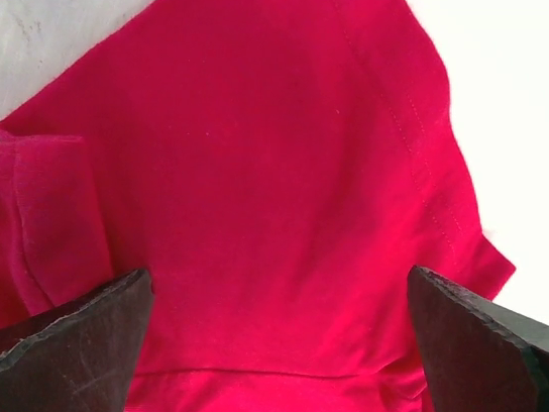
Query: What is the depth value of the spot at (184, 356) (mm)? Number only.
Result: 170
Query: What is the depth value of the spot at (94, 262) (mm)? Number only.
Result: 141
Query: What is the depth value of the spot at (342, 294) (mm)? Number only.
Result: 175
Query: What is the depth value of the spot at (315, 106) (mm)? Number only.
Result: 147
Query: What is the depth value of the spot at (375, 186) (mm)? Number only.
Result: 161
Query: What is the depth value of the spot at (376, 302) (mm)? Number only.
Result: 182
